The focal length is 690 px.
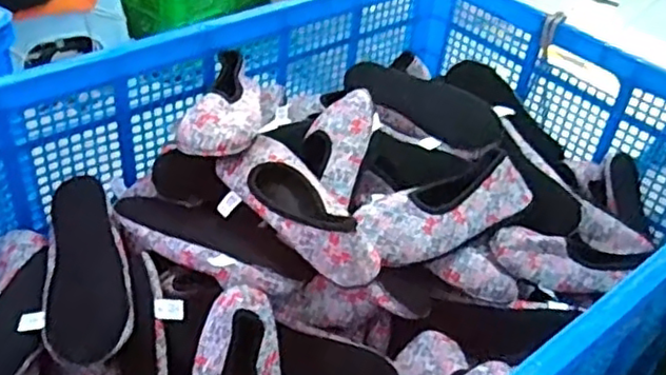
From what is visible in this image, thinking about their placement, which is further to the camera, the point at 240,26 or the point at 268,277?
the point at 240,26

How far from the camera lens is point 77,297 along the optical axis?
78.5cm

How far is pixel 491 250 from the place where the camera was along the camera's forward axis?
0.870 m

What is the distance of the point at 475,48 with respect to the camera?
1296 millimetres

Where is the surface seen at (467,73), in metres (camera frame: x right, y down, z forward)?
(0.214, -0.182, 1.101)

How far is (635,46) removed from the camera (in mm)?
2235

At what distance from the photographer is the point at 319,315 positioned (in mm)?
810

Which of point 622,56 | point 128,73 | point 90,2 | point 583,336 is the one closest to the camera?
point 583,336

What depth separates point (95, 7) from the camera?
5.323ft

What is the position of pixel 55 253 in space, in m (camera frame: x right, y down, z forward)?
(-0.335, 0.079, 0.834)

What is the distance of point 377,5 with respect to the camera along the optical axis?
1.192m

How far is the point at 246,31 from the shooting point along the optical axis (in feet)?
3.360

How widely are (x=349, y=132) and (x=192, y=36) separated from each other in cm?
26.9

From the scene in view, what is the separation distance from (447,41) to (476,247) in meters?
0.564

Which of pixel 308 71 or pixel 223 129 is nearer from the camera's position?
pixel 223 129

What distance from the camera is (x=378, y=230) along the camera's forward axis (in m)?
0.802

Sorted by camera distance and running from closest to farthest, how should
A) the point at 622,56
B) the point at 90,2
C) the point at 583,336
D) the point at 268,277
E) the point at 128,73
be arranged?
the point at 583,336 → the point at 268,277 → the point at 128,73 → the point at 622,56 → the point at 90,2

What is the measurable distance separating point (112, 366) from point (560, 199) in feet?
2.004

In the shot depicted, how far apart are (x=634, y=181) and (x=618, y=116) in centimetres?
10.6

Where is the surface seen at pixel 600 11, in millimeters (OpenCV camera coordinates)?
(957, -632, 2477)

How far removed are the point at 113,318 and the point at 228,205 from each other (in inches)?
7.34

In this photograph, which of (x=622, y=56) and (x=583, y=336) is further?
(x=622, y=56)

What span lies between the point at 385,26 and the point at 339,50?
10.8 centimetres
